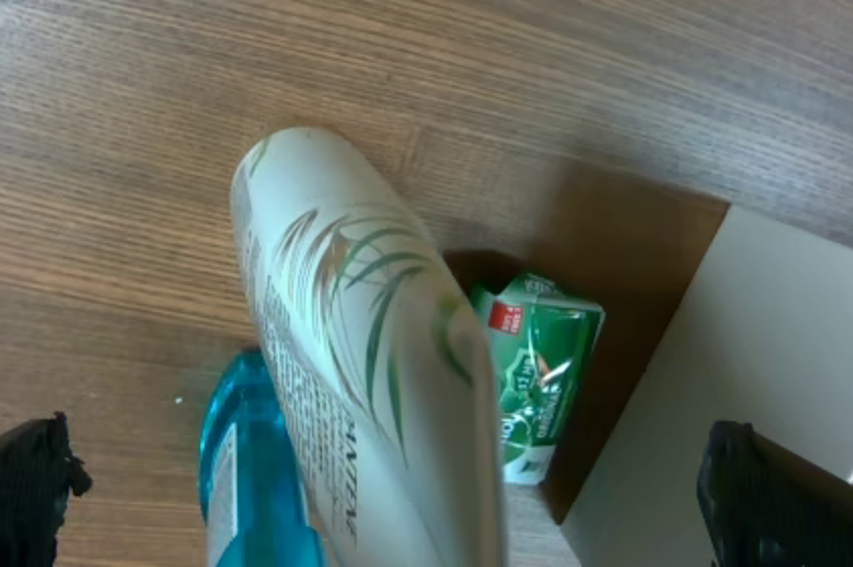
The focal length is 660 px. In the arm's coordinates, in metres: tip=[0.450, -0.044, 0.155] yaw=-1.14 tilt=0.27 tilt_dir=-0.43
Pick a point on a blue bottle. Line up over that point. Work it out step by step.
Blue bottle: at (262, 541)
Where the gripper would land: (296, 188)
Error right in the picture ≈ -0.019 m
Error up in the picture ≈ -0.076 m
Picture right, in the arm's axes = (cos(yaw), sin(yaw)) = (cos(-1.14), sin(-1.14)) = (0.418, -0.909)
Picture up, in the arm's axes = (-sin(yaw), cos(yaw)) = (0.909, 0.418)
Move = error right × picture right + error up × picture up = -0.019 × (0.418, -0.909) + (-0.076) × (0.909, 0.418) = (-0.077, -0.014) m
Goal = tip + move = (0.450, -0.044) + (-0.077, -0.014) = (0.373, -0.058) m
Distance to move = √((-0.077)² + (-0.014)²) = 0.078 m
Already lined up (within 0.02 m)? 0.078 ≥ 0.02, so no
